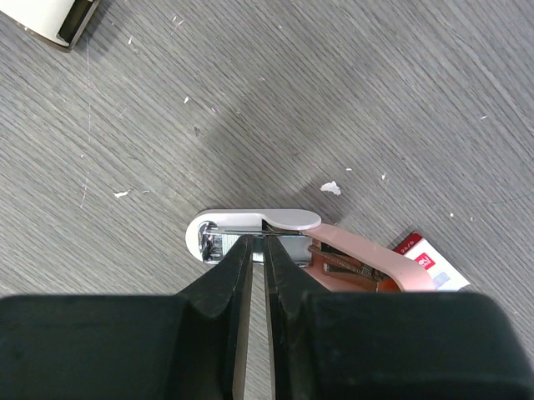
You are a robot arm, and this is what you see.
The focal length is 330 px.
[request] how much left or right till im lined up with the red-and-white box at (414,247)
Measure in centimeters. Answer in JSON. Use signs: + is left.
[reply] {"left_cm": -8.0}
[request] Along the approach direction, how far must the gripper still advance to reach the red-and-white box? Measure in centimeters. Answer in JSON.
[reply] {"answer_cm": 0.7}
